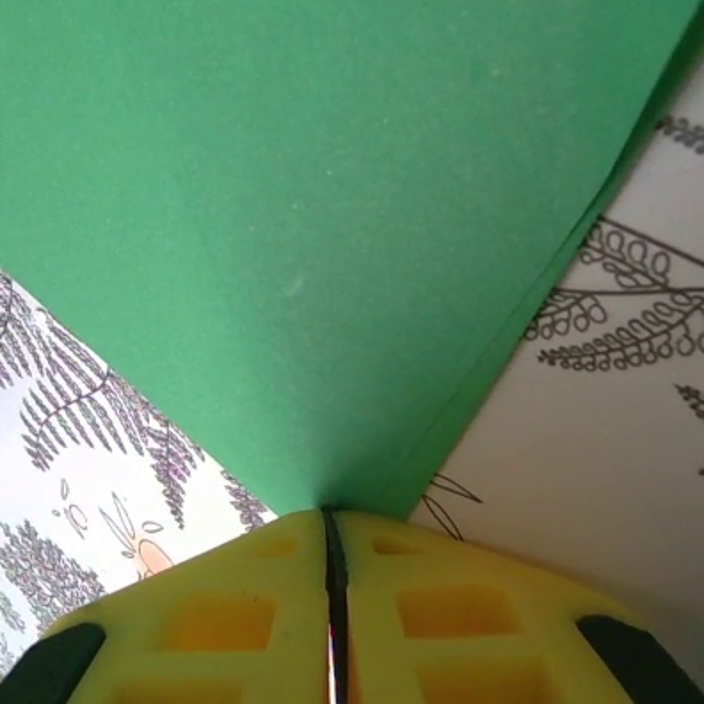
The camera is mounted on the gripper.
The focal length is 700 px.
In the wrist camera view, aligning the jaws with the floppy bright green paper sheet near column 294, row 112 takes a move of 5 mm to the left and 57 mm up.
